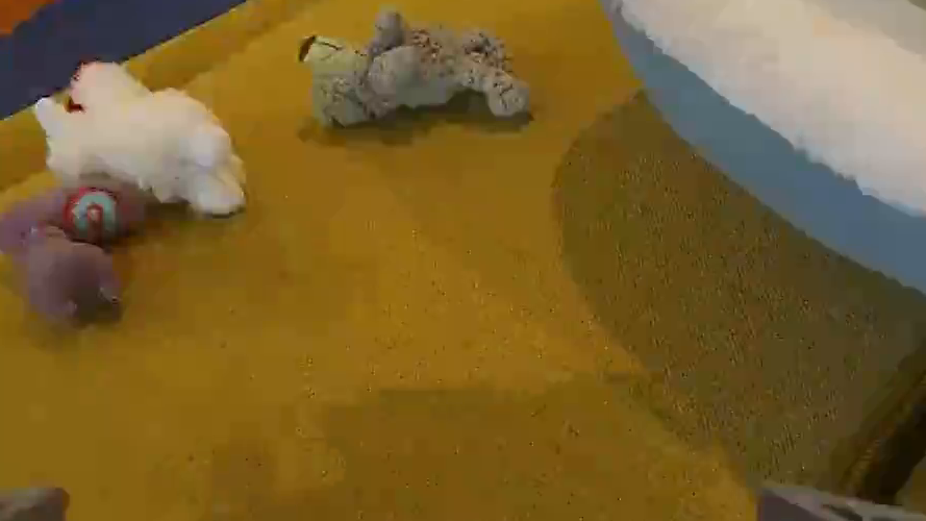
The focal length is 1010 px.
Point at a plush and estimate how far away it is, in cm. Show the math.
Location: (415, 69)
Edges: (311, 69), (509, 59)
Span in the image = sqrt((509 - 311)**2 + (69 - 59)**2) = 198 px
Actual span ~ 12.1 cm
Distance = focal length * actual span / span in the image = 1010 * 12.1 / 198 = 61.7 cm
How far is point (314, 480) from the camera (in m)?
0.43
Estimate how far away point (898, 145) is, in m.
0.35
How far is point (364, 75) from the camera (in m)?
0.62
